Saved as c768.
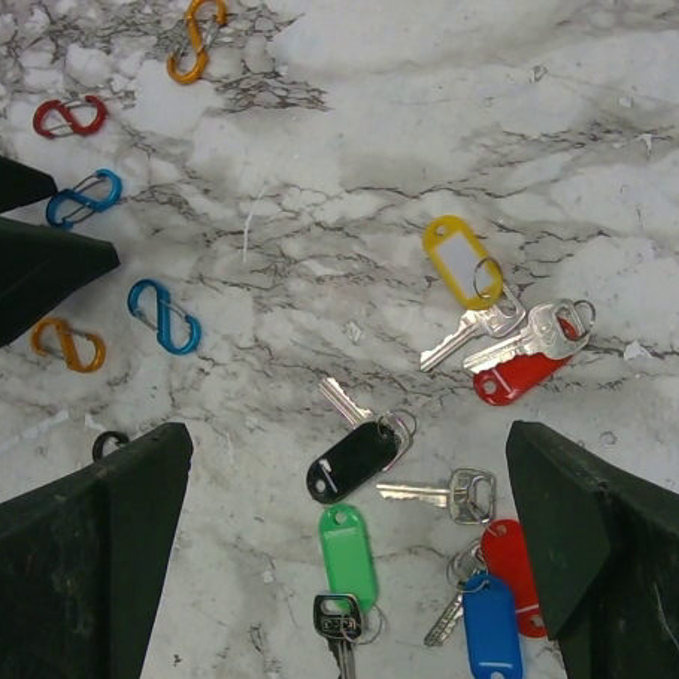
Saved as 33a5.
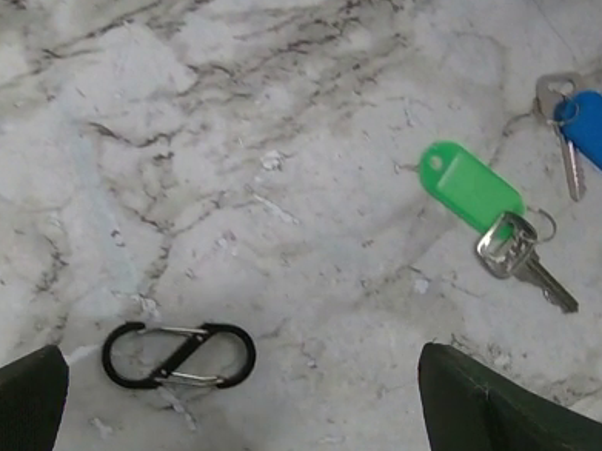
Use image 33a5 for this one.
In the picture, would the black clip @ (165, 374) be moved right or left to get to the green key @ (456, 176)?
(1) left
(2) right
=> (2)
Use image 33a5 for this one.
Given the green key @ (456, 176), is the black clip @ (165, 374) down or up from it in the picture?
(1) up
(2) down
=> (2)
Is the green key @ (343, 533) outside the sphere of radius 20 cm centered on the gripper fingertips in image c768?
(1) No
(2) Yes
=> (1)
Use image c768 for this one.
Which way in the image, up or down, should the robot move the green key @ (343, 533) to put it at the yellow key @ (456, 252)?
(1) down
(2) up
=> (2)
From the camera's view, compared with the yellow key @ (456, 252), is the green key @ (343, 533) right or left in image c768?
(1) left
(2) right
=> (1)
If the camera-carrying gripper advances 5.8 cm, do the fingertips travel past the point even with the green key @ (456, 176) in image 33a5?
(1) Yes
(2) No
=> (2)
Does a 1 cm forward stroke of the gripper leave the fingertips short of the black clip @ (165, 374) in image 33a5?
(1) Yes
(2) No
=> (1)
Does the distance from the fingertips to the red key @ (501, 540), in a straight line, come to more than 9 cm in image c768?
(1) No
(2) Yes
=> (2)
